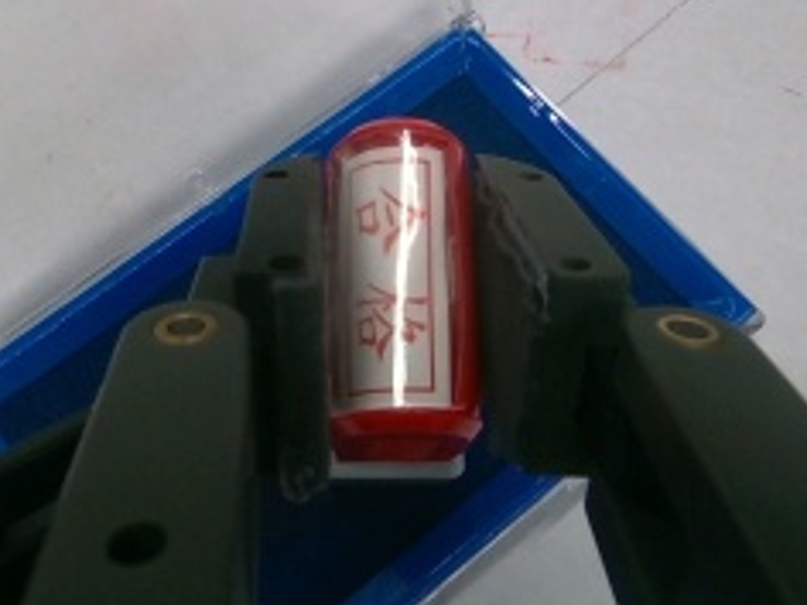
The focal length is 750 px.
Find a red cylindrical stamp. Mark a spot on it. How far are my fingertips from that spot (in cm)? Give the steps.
Where the fingertips would meet: pixel (378, 258), depth ≈ 10.8 cm
Red cylindrical stamp: pixel (401, 285), depth ≈ 10.2 cm
Forward = object depth - fingertip depth = 10.2 - 10.8 = -0.6 cm
Right of the fingertips ≈ 0.3 cm
Down from the fingertips ≈ 0.4 cm
Distance = sqrt(forward^2 + right^2 + down^2) = sqrt((-0.6)^2 + 0.3^2 + 0.4^2) = 0.8 cm
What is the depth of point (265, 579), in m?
0.129
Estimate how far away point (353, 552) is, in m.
0.130
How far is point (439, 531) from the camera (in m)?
0.129
